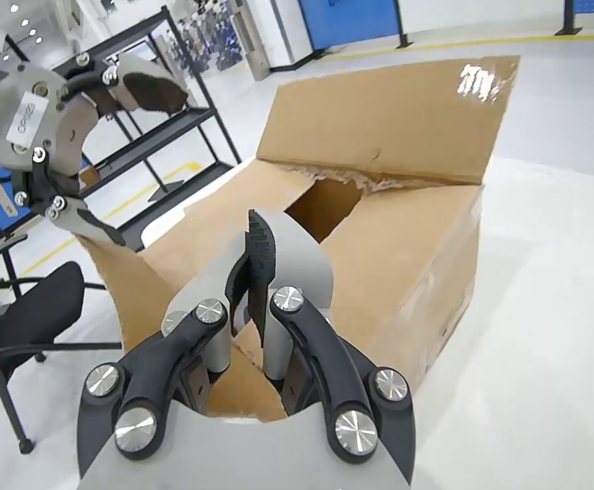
### Determine the distance from the point at [448, 94] to the point at [10, 358]. Report lengths in feet.
From the point at [448, 94] to the point at [10, 358] it is 4.6 feet.

### Determine the distance from the point at [539, 136] to the point at [241, 83]. Report lengths in feet.
From the point at [539, 136] to the point at [241, 83] it is 13.4 feet.

### Determine the distance from the point at [473, 1] to the point at [500, 33]. Report lengths in feet.
From the point at [473, 1] to the point at [500, 33] it is 1.1 feet.

### For this image, is the point at [473, 1] less than 5 feet away from the camera? Answer yes or no.
No

### What depth does the camera see the point at [539, 136] at? Report lengths in feet.
The point at [539, 136] lies at roughly 4.9 feet from the camera.

### Tell me if the point at [241, 83] is beyond 10 feet from the camera. Answer yes or no.
Yes

